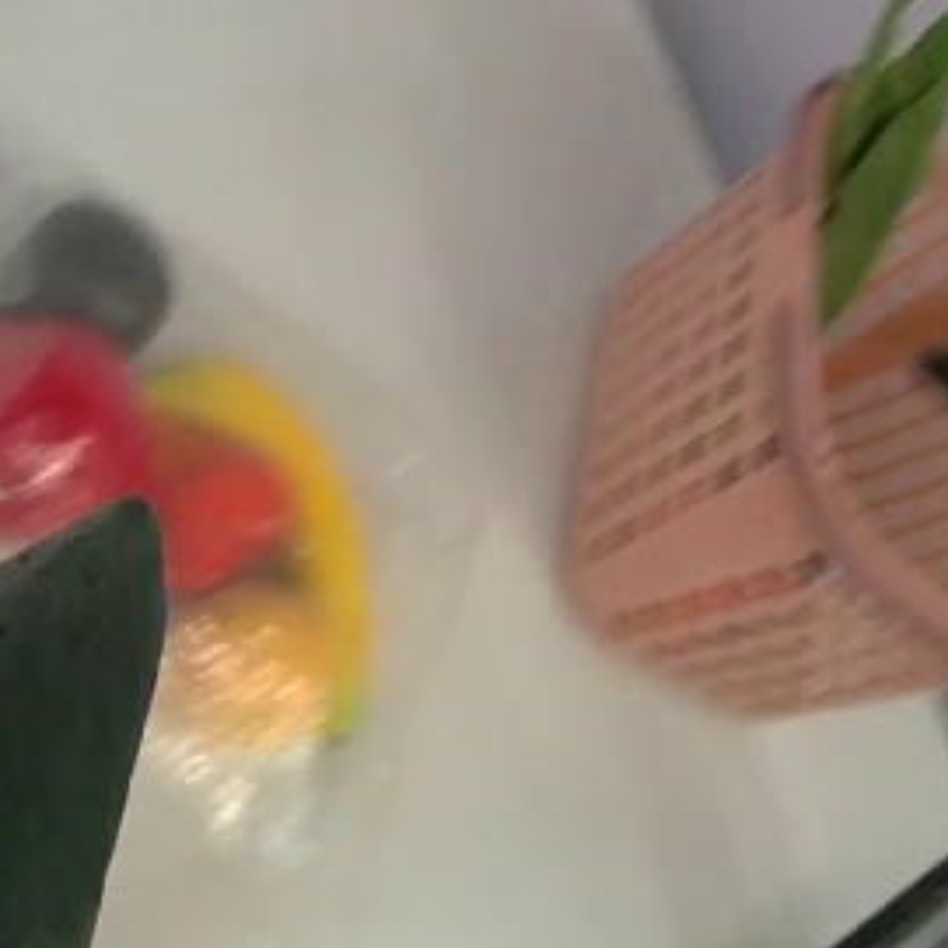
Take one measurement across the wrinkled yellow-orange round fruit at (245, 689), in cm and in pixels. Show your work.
Actual span ≈ 5.9 cm
Edge pixels: (235, 751), (262, 589)
Span in pixels = √((262 - 235)² + (751 - 589)²) = 164 px
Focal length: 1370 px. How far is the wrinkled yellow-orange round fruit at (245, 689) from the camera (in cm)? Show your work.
Depth = focal length × actual span / span in pixels = 1370 × 5.9 / 164 = 49.3 cm
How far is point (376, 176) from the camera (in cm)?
66.7
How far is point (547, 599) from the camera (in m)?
0.629
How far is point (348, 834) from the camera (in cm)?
50.8
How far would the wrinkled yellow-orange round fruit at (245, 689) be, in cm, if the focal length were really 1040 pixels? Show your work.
Depth = focal length × actual span / span in pixels = 1040 × 5.9 / 164 = 37.4 cm
